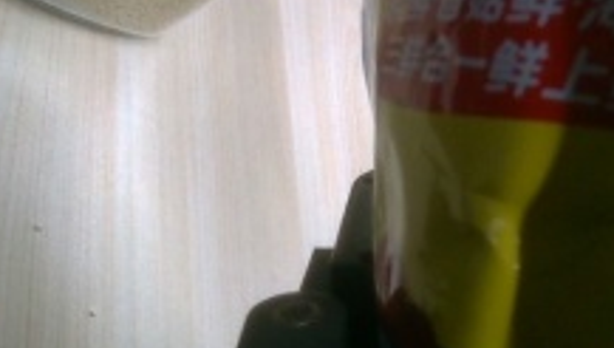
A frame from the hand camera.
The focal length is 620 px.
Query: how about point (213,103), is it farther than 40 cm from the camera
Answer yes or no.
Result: No
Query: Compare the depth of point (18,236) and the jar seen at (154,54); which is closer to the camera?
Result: This image doesn't seem to have a jar in it.
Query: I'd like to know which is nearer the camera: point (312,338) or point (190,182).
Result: Point (312,338)
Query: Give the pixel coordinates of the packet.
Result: (589,117)
